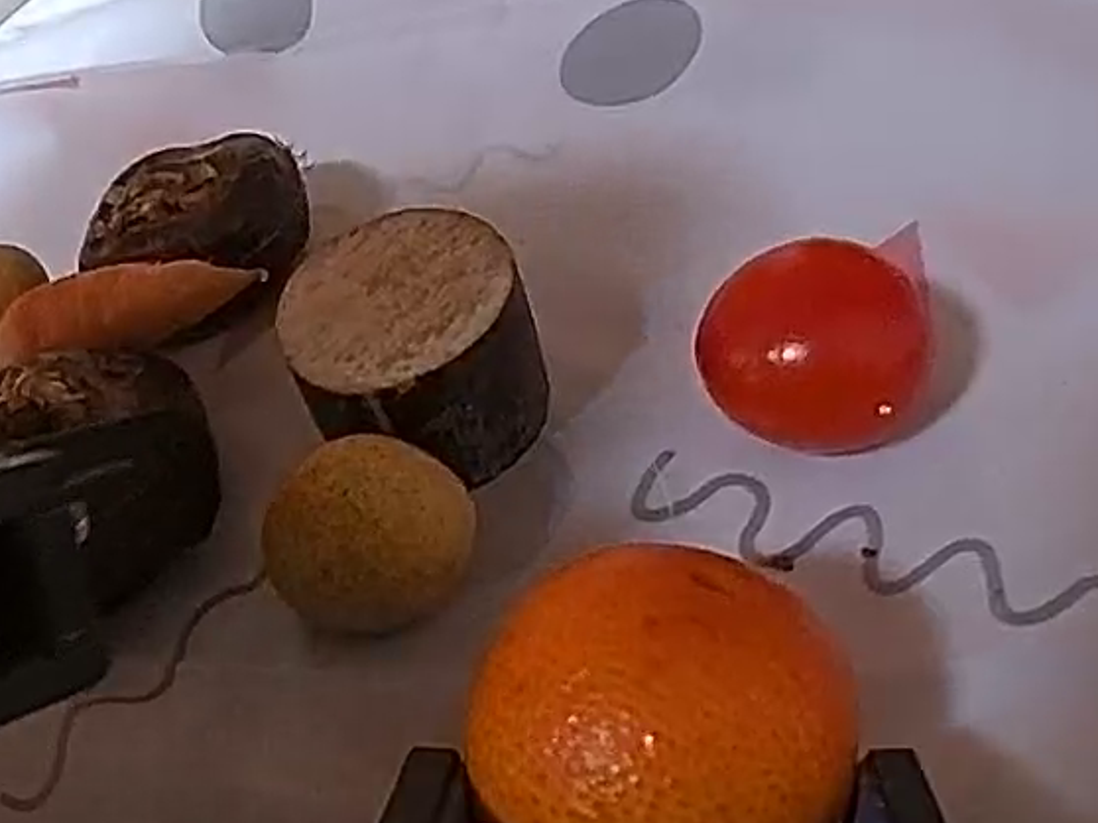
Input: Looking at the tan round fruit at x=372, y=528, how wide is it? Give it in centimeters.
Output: The real-world width of the tan round fruit at x=372, y=528 is close to 2.7 centimeters.
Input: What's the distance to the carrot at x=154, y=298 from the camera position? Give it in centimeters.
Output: The carrot at x=154, y=298 is at a depth of 17.9 centimeters.
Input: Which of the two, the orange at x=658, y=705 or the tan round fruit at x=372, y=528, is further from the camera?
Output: Ranking the orange at x=658, y=705 and the tan round fruit at x=372, y=528 by depth, the farther comes out as the tan round fruit.
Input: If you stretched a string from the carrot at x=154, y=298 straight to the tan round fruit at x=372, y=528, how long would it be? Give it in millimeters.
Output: Measured in 3D, the distance from the carrot at x=154, y=298 to the tan round fruit at x=372, y=528 is 67 millimeters.
